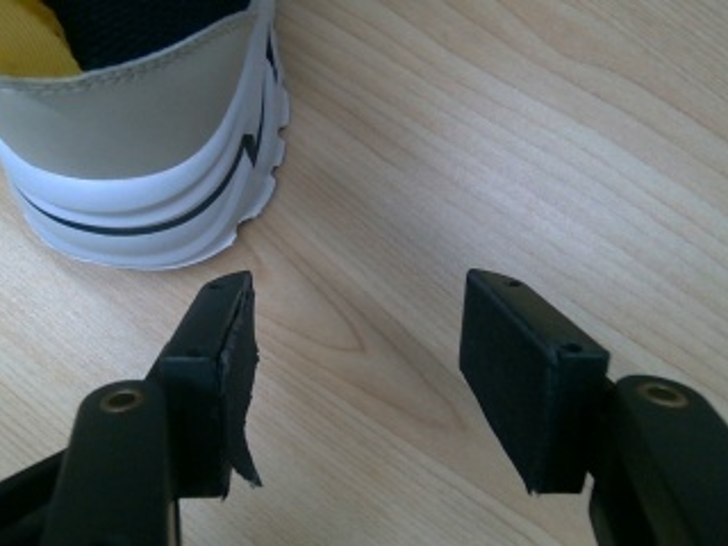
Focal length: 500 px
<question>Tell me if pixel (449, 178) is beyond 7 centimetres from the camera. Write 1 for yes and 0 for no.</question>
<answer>1</answer>
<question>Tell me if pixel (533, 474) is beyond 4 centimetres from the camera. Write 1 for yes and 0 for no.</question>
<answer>1</answer>
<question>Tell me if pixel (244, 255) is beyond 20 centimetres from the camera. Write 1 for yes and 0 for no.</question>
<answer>0</answer>
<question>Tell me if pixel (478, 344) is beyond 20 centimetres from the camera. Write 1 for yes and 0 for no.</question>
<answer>0</answer>
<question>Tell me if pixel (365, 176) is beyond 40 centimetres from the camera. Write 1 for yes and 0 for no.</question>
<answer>0</answer>
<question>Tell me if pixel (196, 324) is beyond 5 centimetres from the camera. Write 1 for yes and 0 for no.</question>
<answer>1</answer>
